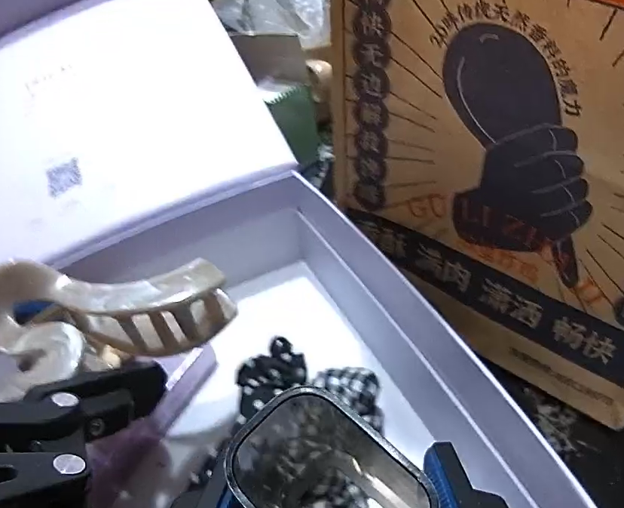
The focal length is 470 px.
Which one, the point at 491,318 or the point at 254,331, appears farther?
the point at 254,331

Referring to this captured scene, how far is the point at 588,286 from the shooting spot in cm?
13.7

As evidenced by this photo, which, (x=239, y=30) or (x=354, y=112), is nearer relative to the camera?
(x=354, y=112)

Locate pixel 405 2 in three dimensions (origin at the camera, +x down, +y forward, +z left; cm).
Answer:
(-8.5, 13.7, -2.9)

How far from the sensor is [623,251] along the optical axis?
0.400ft

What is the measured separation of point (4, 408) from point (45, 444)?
0.53 inches

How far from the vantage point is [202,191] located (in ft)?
0.707

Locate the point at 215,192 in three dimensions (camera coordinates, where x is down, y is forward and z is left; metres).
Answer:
(-0.030, 0.217, 0.046)

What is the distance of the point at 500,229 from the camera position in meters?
0.155

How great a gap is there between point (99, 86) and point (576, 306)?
0.866 feet

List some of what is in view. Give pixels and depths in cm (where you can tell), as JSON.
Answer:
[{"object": "brown paper bag", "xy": [561, 94], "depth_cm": 11.7}, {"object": "small dark see-through cup", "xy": [334, 498]}]

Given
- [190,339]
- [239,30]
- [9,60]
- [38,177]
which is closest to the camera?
[190,339]

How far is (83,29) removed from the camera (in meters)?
0.264

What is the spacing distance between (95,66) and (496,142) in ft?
0.765

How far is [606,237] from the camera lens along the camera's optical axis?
0.125m

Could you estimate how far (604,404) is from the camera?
0.151 meters

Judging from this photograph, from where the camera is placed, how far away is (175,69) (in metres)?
0.248

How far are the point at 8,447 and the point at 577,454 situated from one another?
19.4cm
